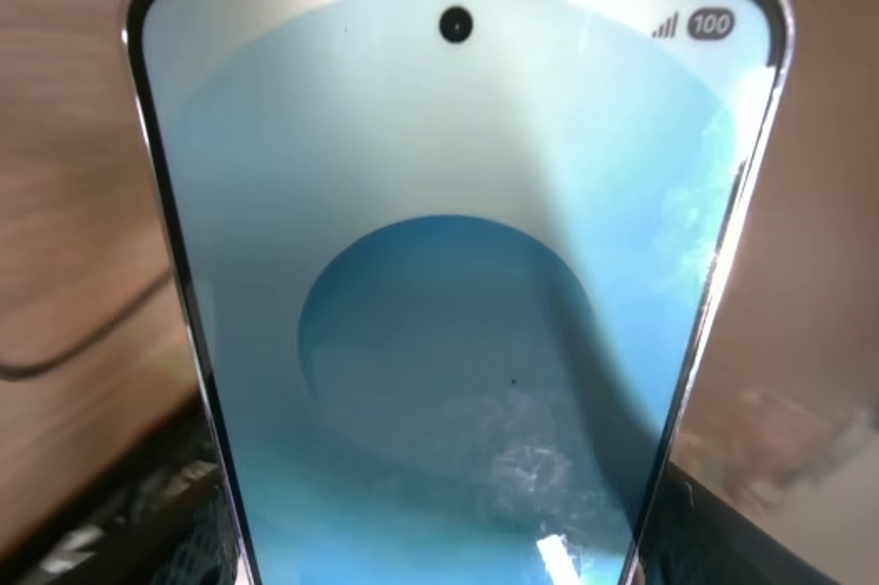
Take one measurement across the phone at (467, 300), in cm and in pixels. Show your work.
True size ≈ 7.1 cm
Opposite edges: (182, 300), (716, 300)
Size in the image = 716 - 182 = 534 px
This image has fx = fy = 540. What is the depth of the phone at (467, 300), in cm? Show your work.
Depth = focal length · true size / size in the image = 540 · 7.1 / 534 = 7.2 cm
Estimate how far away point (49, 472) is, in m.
0.312
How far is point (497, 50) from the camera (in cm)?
6.1
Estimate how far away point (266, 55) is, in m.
0.061
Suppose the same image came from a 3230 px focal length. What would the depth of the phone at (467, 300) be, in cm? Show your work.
Depth = focal length · true size / size in the image = 3230 · 7.1 / 534 = 42.9 cm
